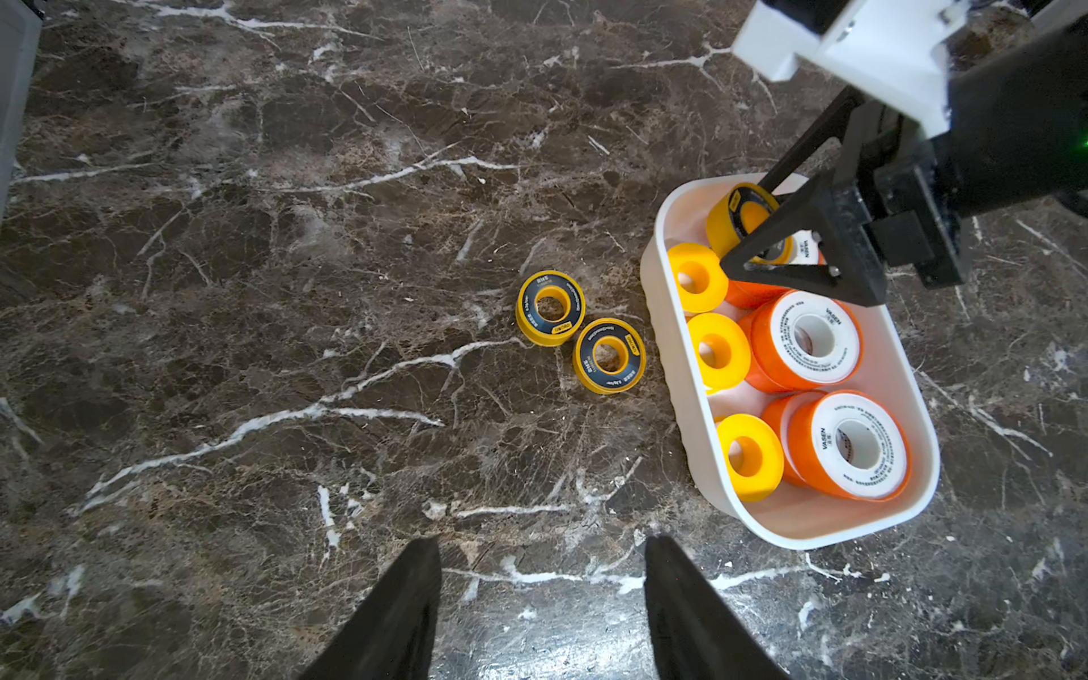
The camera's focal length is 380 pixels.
Q: Report the point-to-point distance between the yellow spool @ (742, 428) and the sealing tape spool @ (610, 334). I need it in inches.
A: The distance of the yellow spool @ (742, 428) from the sealing tape spool @ (610, 334) is about 4.7 inches.
Q: Let's figure out how wide the sealing tape spool @ (610, 334) is. I need it in inches.
A: To grasp the sealing tape spool @ (610, 334), the gripper must open about 2.3 inches.
Q: Estimate the camera's range to the yellow spool @ (742, 428). I need it in inches.
A: The yellow spool @ (742, 428) is at a depth of 11.3 inches.
